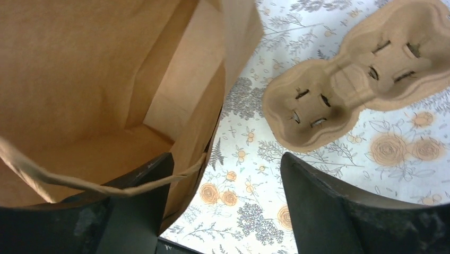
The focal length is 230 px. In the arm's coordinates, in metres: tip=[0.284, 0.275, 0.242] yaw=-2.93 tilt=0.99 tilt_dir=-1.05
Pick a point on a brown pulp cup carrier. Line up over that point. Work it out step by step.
Brown pulp cup carrier: at (388, 70)
Going straight down, the gripper lands at: (290, 146)
Offset right in the image ≈ 0.127 m
Offset up in the image ≈ 0.096 m
Image right, in the arm's axes = (cos(yaw), sin(yaw)) = (cos(-2.93), sin(-2.93)) = (-0.978, -0.210)
Image up, in the arm's axes = (-sin(yaw), cos(yaw)) = (0.210, -0.978)
Move = offset right * image right + offset up * image up = 0.127 * (-0.978, -0.210) + 0.096 * (0.210, -0.978) = (-0.104, -0.121) m
Target = tip + move = (0.284, 0.275) + (-0.104, -0.121) = (0.180, 0.154) m
Length of the move = sqrt((-0.104)^2 + (-0.121)^2) = 0.160 m
Lined up before moving (within 0.02 m)? 0.160 >= 0.02, so no
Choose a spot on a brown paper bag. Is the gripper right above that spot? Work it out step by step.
Brown paper bag: at (91, 41)
Going straight down, the gripper lands at: (290, 146)
Offset right in the image ≈ -0.188 m
Offset up in the image ≈ 0.126 m
Image right, in the arm's axes = (cos(yaw), sin(yaw)) = (cos(-2.93), sin(-2.93)) = (-0.978, -0.210)
Image up, in the arm's axes = (-sin(yaw), cos(yaw)) = (0.210, -0.978)
Move = offset right * image right + offset up * image up = -0.188 * (-0.978, -0.210) + 0.126 * (0.210, -0.978) = (0.210, -0.084) m
Target = tip + move = (0.284, 0.275) + (0.210, -0.084) = (0.494, 0.191) m
Length of the move = sqrt(0.210^2 + (-0.084)^2) = 0.226 m
Lined up (within 0.02 m)? 0.226 >= 0.02, so no
